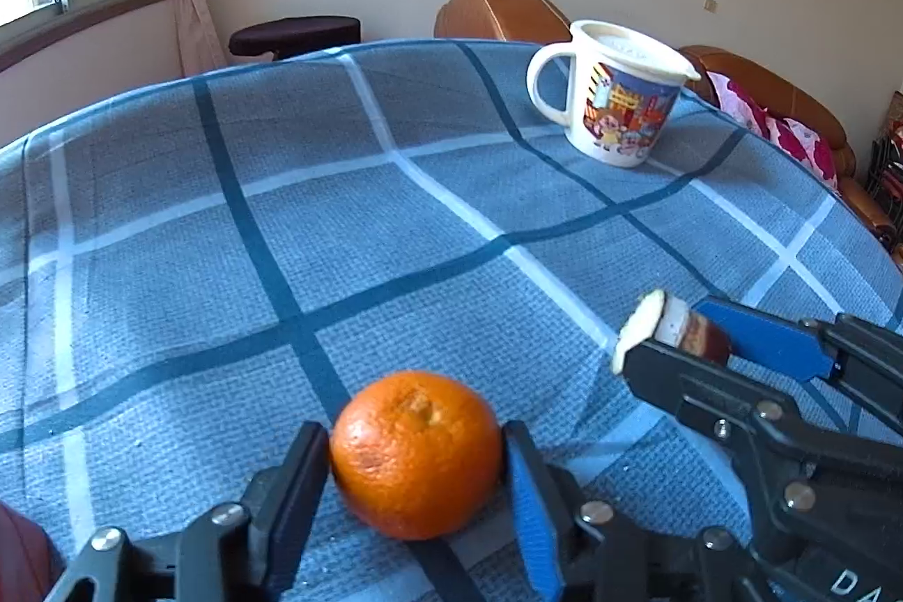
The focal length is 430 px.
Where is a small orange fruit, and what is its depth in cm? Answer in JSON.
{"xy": [417, 440], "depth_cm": 9.8}
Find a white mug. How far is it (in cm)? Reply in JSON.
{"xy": [626, 78], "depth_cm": 22.3}
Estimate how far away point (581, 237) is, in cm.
21.6
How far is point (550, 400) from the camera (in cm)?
14.6
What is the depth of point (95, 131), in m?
0.191
